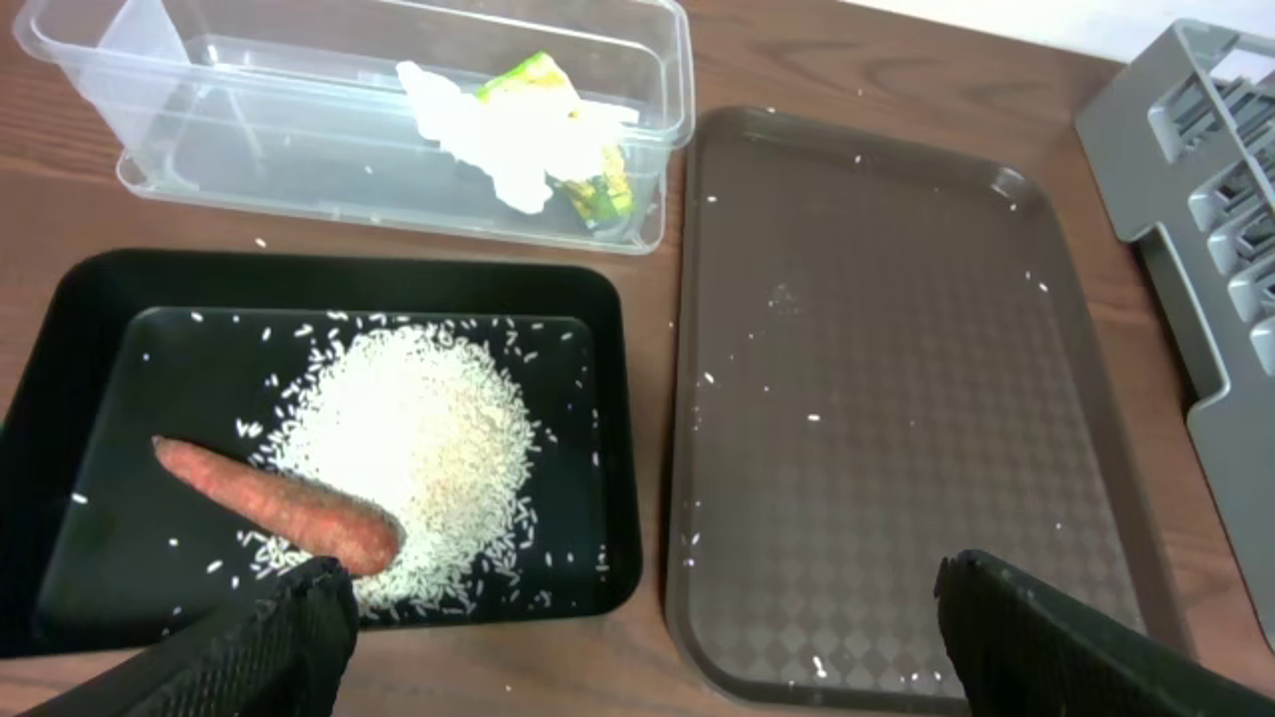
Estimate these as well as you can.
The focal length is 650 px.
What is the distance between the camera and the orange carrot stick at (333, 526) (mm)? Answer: about 289 millimeters
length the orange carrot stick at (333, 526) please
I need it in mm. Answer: about 129 millimeters
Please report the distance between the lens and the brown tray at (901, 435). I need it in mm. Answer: about 401 millimeters
